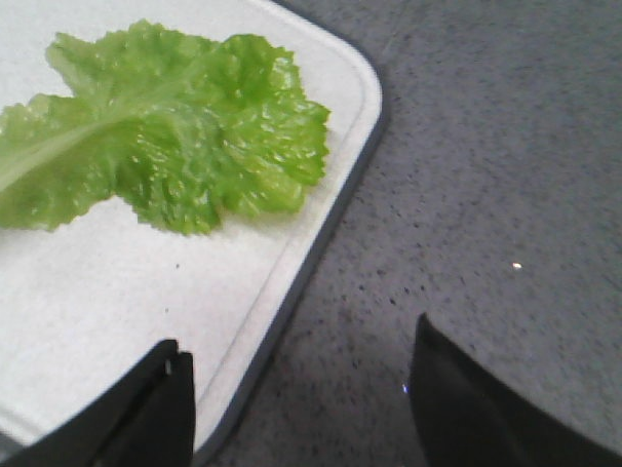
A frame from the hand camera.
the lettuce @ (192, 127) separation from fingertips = 0.133 metres
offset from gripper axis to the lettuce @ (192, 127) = 0.046 metres left, 0.038 metres up
